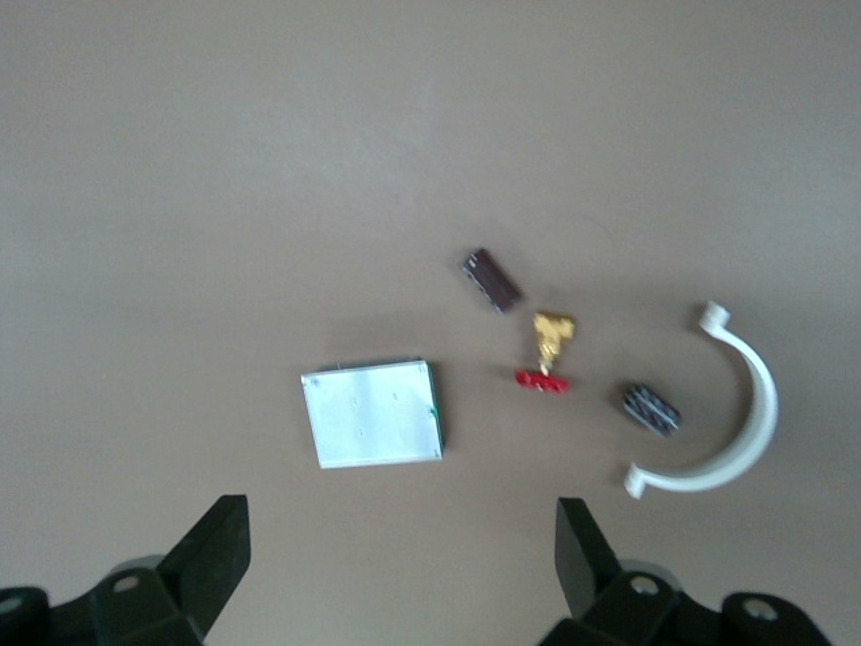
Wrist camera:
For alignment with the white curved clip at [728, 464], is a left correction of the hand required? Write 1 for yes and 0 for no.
0
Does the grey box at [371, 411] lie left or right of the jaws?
Confirmed: left.
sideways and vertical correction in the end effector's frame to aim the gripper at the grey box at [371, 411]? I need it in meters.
Aligning the claw with the grey box at [371, 411] in the gripper frame takes 0.052 meters left and 0.050 meters down.
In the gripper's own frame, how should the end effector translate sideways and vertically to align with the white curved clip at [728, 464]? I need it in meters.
Move the gripper 0.289 meters right and 0.096 meters down.
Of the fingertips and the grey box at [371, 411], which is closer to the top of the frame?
The grey box at [371, 411] is nearer the top of the frame than the fingertips.
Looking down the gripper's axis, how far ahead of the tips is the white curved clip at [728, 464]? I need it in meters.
Around 0.321 meters forward.
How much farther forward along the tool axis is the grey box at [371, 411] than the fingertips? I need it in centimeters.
Approx. 34.9 centimeters.
